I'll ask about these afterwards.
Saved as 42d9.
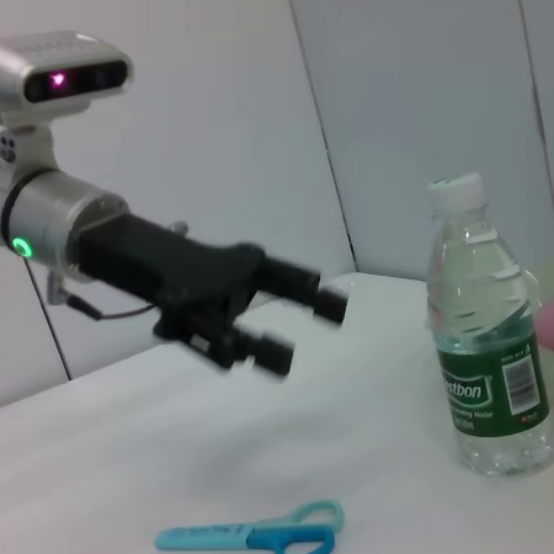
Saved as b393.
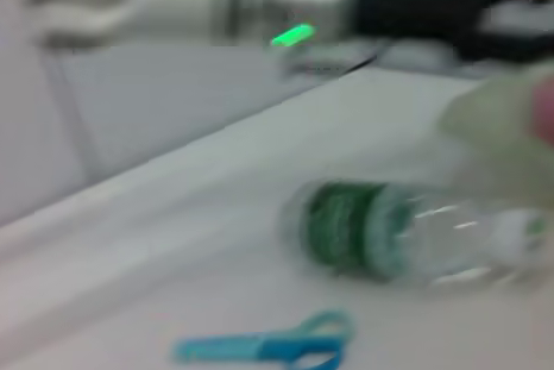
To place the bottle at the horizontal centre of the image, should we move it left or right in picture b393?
left
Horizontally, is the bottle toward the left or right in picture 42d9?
right
